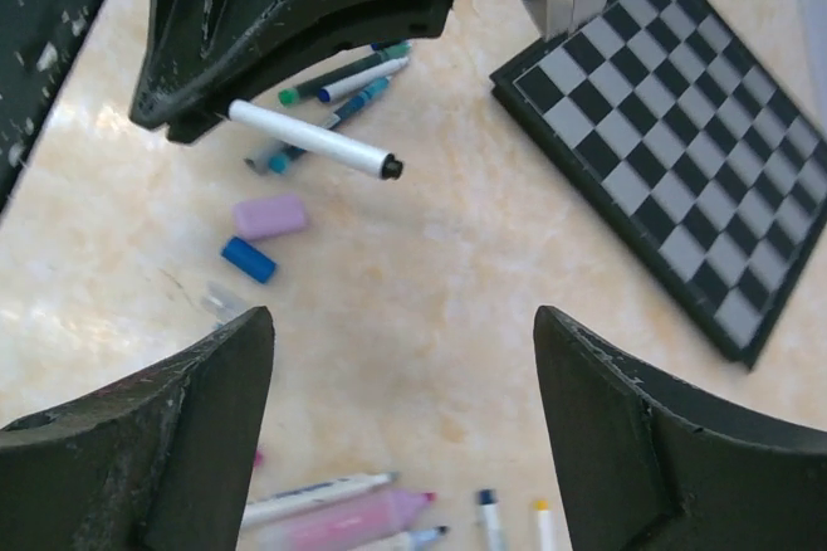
With respect to the fingers, the pink highlighter seen at (x=375, y=516) is located on the left.
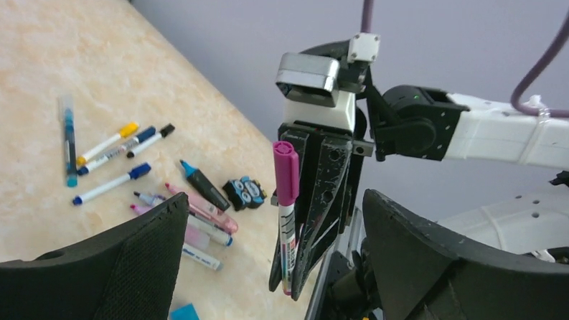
With respect to the fingers, the pink highlighter seen at (x=204, y=209) is located on the left.
